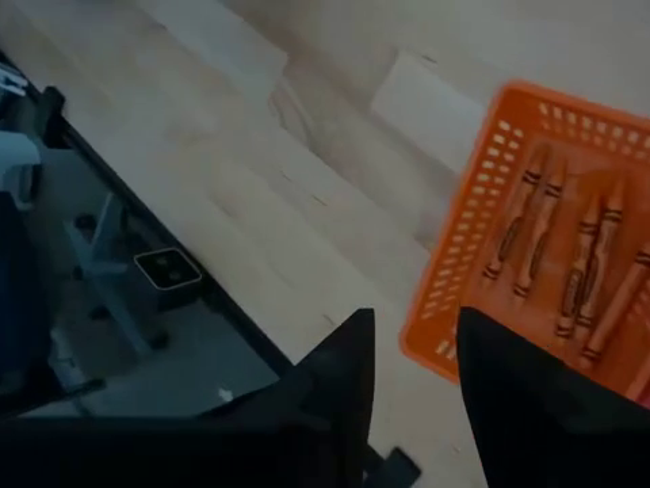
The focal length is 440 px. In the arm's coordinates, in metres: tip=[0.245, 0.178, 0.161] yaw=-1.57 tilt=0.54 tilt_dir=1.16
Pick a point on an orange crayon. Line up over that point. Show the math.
Orange crayon: at (531, 259)
Spot straight below the gripper: (535, 240)
Error right in the image ≈ -0.001 m
Error up in the image ≈ -0.012 m
Image right, in the arm's axes = (cos(yaw), sin(yaw)) = (cos(-1.57), sin(-1.57)) = (0.001, -1.000)
Image up, in the arm's axes = (-sin(yaw), cos(yaw)) = (1.000, 0.001)
Move = error right × image right + error up × image up = -0.001 × (0.001, -1.000) + (-0.012) × (1.000, 0.001) = (-0.012, 0.001) m
Goal = tip + move = (0.245, 0.178) + (-0.012, 0.001) = (0.233, 0.179) m
Length of the move = √((-0.012)² + 0.001²) = 0.012 m
Lined up already (within 0.02 m)? 0.012 < 0.02, so yes
